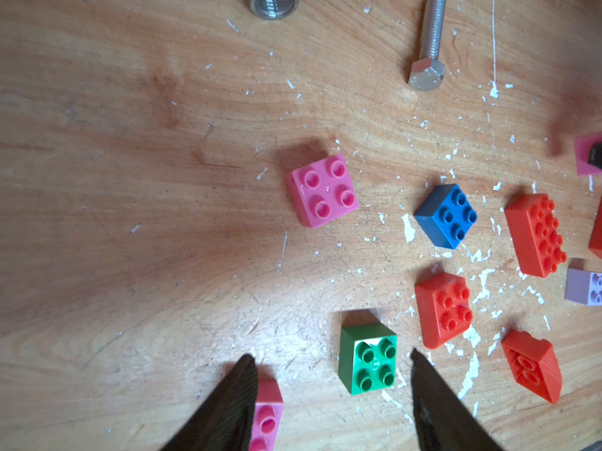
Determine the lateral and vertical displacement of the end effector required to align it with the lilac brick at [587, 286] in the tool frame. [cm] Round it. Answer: right: 26, down: 8
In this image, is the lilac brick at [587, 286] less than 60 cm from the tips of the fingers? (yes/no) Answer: Yes
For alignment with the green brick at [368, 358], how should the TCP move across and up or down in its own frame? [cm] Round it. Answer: right: 2, down: 5
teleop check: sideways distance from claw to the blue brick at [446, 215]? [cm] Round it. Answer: right: 8
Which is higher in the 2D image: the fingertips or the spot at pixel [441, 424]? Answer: The fingertips
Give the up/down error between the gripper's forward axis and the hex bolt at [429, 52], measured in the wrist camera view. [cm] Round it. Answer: up: 11
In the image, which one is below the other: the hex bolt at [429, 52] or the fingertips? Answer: The fingertips
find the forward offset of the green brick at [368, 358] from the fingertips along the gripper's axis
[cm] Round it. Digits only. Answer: 4
